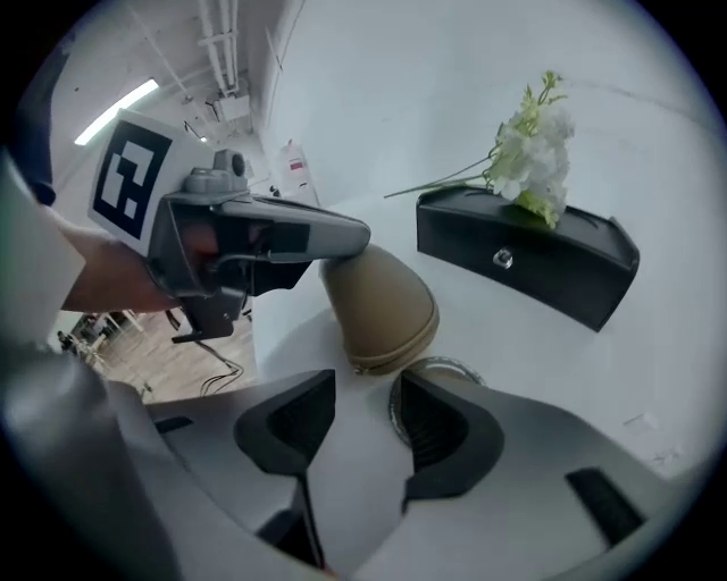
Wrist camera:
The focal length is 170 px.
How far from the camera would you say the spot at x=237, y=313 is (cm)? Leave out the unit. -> 11.6
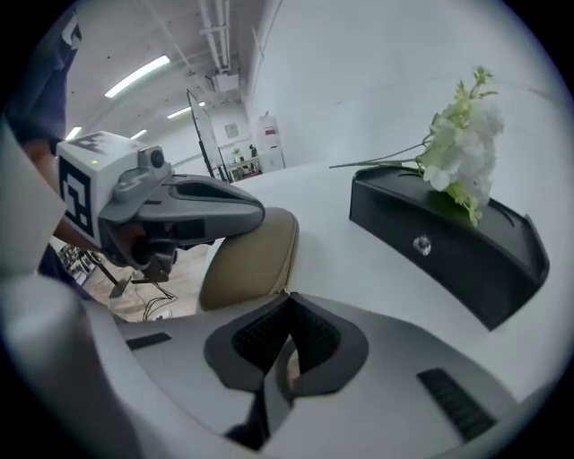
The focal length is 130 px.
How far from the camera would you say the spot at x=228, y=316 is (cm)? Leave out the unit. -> 6.7
